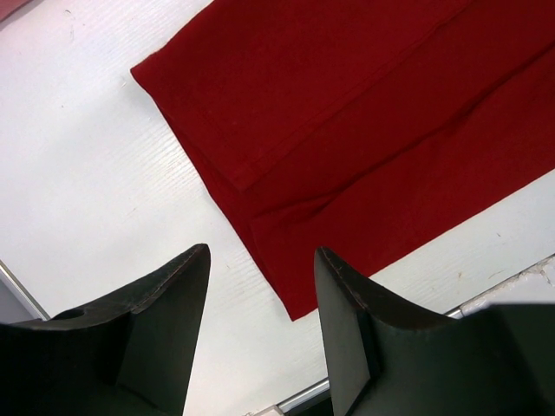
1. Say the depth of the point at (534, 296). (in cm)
30.3 centimetres
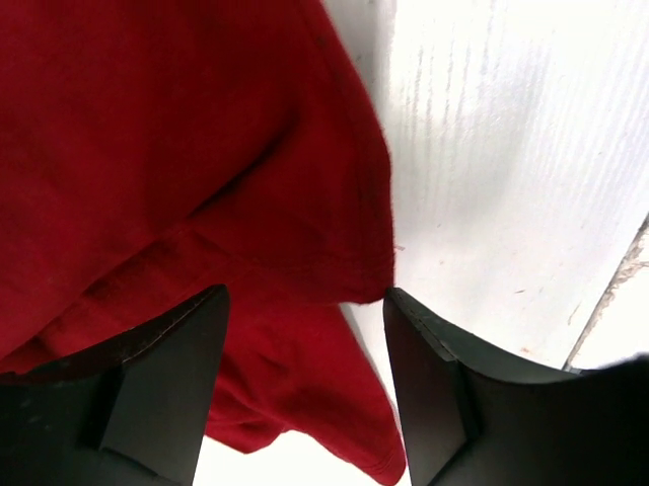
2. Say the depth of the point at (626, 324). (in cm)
20.2 centimetres
